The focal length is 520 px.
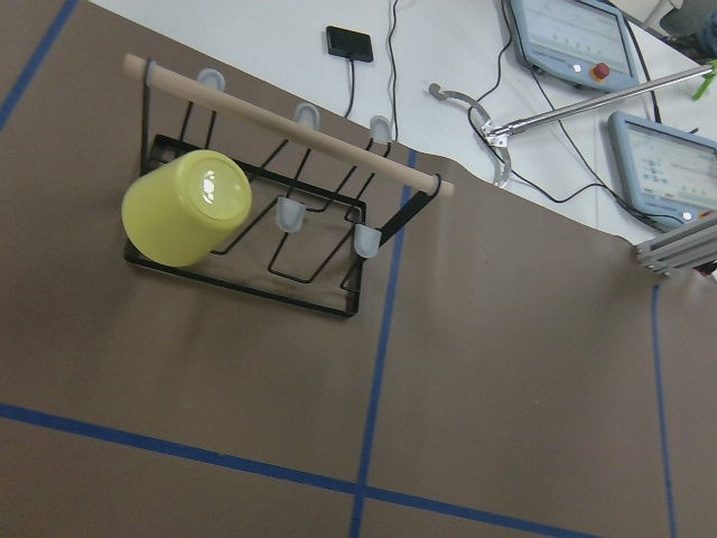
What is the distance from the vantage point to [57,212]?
0.458m

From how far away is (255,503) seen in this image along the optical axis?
45.5cm

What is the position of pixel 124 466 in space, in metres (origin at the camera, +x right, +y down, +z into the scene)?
(-0.190, 0.159, 0.423)

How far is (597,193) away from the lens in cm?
91.1

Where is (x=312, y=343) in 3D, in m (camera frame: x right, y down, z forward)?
(-0.047, 0.072, 0.521)

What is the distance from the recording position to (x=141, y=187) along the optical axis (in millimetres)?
351

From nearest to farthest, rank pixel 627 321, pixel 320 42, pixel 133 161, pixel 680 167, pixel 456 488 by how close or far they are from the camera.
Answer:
1. pixel 133 161
2. pixel 456 488
3. pixel 627 321
4. pixel 320 42
5. pixel 680 167

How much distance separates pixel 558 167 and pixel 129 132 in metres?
0.687

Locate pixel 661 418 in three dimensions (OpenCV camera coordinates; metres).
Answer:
(0.404, 0.197, 0.692)

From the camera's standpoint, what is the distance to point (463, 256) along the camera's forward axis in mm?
636

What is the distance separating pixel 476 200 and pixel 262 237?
29.5cm

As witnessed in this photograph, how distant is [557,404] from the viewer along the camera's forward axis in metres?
0.627

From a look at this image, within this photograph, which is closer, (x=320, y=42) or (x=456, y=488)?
(x=456, y=488)

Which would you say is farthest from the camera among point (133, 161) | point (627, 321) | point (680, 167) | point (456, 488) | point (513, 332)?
point (680, 167)

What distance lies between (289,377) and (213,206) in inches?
8.19

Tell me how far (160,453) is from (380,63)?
25.56 inches

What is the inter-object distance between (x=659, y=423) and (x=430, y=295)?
0.372 metres

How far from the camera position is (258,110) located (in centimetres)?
36.5

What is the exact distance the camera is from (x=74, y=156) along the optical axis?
47.8cm

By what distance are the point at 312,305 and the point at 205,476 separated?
0.607 ft

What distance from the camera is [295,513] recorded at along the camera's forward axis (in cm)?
46.5

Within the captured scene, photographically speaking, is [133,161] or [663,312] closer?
[133,161]

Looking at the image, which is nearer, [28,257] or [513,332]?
[28,257]
